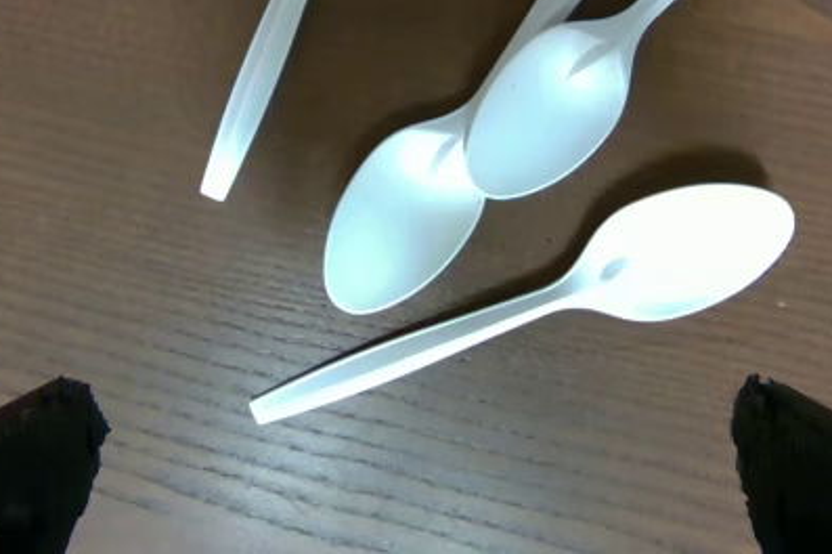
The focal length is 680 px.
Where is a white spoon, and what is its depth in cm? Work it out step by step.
Position in the image: (686, 246)
Opposite edges: (279, 386), (794, 214)
Size in pixels = √((794 - 279)² + (386 - 214)²) = 543 px
True size ≈ 15.9 cm
Distance from the camera = focal length × true size / size in pixels = 680 × 15.9 / 543 = 19.9 cm
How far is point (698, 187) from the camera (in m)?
0.193
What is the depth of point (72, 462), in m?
0.089
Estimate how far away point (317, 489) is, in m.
0.208
